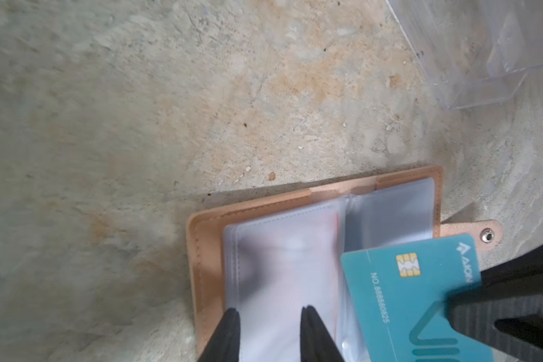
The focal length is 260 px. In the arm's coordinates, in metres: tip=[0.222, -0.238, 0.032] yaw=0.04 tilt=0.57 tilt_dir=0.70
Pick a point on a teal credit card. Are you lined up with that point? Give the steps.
Teal credit card: at (403, 280)
Going straight down, the gripper lands at: (240, 285)
Offset right in the picture ≈ 0.077 m
Offset up in the picture ≈ -0.005 m
Picture right, in the arm's axes = (cos(yaw), sin(yaw)) = (cos(0.04), sin(0.04)) = (0.999, 0.040)
Picture up, in the arm's axes = (-sin(yaw), cos(yaw)) = (-0.040, 0.999)
Move = offset right × picture right + offset up × picture up = 0.077 × (0.999, 0.040) + (-0.005) × (-0.040, 0.999) = (0.077, -0.002) m
New position = tip + move = (0.222, -0.238) + (0.077, -0.002) = (0.299, -0.240) m
Distance to move = √(0.077² + (-0.002)²) = 0.077 m
Lined up (within 0.02 m)? 0.077 ≥ 0.02, so no
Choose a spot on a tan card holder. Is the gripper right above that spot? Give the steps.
Tan card holder: at (205, 223)
Going straight down, the gripper lands at: (240, 285)
Offset right in the picture ≈ -0.015 m
Offset up in the picture ≈ 0.029 m
Picture right, in the arm's axes = (cos(yaw), sin(yaw)) = (cos(0.04), sin(0.04)) = (0.999, 0.040)
Picture up, in the arm's axes = (-sin(yaw), cos(yaw)) = (-0.040, 0.999)
Move = offset right × picture right + offset up × picture up = -0.015 × (0.999, 0.040) + 0.029 × (-0.040, 0.999) = (-0.016, 0.028) m
New position = tip + move = (0.222, -0.238) + (-0.016, 0.028) = (0.206, -0.210) m
Distance to move = √((-0.016)² + 0.028²) = 0.032 m
Lined up (within 0.02 m)? 0.032 ≥ 0.02, so no
